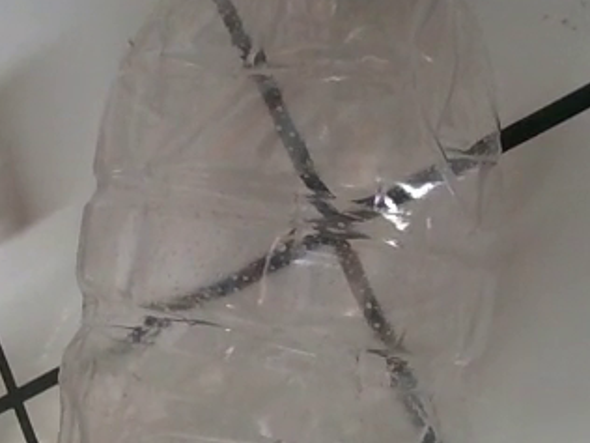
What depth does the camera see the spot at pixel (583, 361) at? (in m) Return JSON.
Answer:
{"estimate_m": 0.134}
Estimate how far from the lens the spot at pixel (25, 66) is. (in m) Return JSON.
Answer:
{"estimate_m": 0.184}
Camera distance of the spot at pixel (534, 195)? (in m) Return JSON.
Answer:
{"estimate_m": 0.137}
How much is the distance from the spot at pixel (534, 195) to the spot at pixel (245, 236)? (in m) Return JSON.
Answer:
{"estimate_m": 0.056}
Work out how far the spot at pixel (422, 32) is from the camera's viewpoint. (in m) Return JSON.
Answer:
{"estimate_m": 0.143}
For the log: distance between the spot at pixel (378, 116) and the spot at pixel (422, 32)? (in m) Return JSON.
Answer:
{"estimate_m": 0.018}
